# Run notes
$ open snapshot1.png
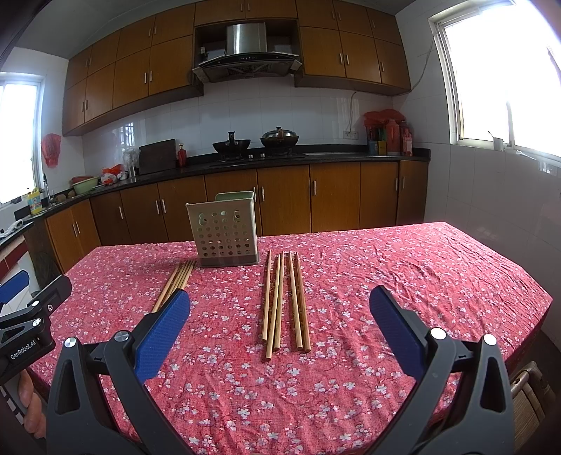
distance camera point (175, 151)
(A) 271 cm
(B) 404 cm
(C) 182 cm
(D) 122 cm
C

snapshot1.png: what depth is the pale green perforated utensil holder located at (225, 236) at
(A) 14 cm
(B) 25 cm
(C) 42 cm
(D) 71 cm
C

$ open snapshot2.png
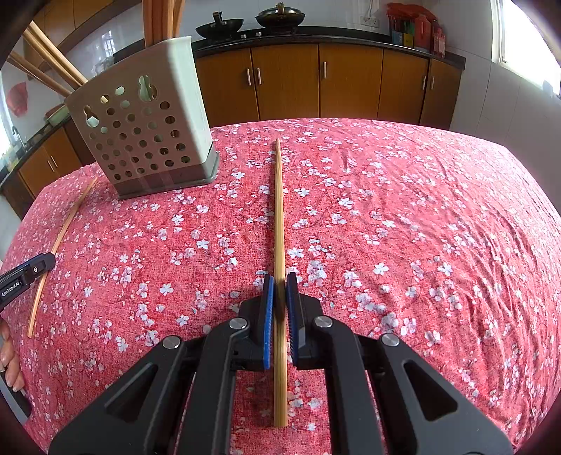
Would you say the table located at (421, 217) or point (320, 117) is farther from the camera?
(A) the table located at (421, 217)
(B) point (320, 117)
B

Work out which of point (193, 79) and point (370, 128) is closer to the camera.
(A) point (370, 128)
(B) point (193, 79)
B

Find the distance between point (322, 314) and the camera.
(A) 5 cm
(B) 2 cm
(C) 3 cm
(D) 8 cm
D

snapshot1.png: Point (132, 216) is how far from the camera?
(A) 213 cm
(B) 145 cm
B

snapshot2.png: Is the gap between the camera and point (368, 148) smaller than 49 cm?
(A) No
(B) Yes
B

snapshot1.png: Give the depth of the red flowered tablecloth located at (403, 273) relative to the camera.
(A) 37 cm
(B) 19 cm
A

